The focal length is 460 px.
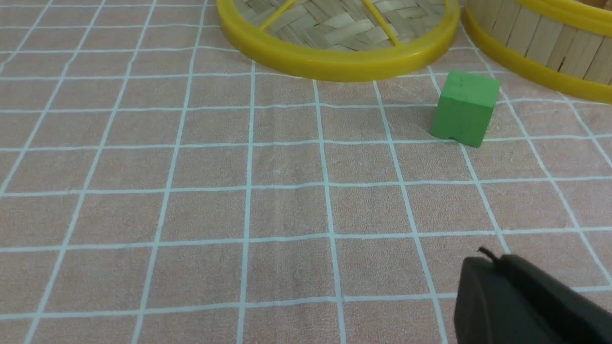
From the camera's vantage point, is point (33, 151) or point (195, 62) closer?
point (33, 151)

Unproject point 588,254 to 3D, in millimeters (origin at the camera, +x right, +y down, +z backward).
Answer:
(154, 45, -253)

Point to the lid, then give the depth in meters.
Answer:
(339, 29), 0.371 meters

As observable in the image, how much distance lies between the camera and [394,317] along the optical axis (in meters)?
0.222

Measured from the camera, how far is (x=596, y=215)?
0.893 feet

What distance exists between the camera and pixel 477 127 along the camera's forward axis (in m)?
0.301

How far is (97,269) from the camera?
0.234 metres

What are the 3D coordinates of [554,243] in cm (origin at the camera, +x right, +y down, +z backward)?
(13.8, 4.0, -25.7)

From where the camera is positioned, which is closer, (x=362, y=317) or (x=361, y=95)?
(x=362, y=317)

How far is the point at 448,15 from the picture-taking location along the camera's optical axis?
401 mm

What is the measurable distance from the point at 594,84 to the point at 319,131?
0.210 metres

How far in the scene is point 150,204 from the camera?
265 millimetres

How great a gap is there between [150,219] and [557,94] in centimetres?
30.9

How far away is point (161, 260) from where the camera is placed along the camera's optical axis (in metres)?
0.239

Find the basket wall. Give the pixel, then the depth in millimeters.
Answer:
[555, 44], 343 millimeters

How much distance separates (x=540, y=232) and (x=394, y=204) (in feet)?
0.270

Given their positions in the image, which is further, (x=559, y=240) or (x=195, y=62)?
(x=195, y=62)

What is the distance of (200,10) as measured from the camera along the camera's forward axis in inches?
16.85

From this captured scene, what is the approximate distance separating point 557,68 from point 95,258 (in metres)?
0.341
